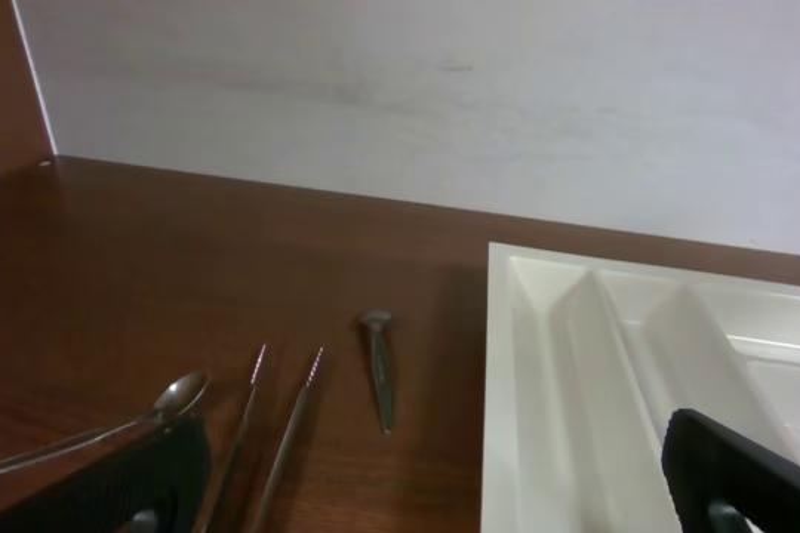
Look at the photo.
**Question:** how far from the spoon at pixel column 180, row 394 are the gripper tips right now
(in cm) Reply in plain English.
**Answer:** Distance from the fingertips to the spoon at pixel column 180, row 394: 27.2 cm.

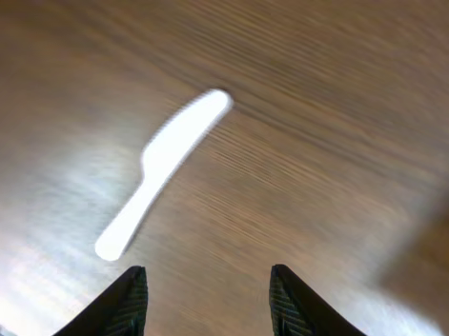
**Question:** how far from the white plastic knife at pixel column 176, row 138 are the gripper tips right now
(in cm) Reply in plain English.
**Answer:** Distance from the fingertips to the white plastic knife: 12.2 cm.

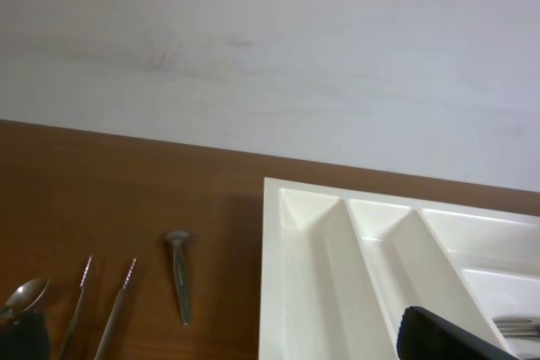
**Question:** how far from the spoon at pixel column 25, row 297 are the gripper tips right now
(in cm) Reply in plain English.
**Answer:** Distance from the fingertips to the spoon at pixel column 25, row 297: 26.9 cm.

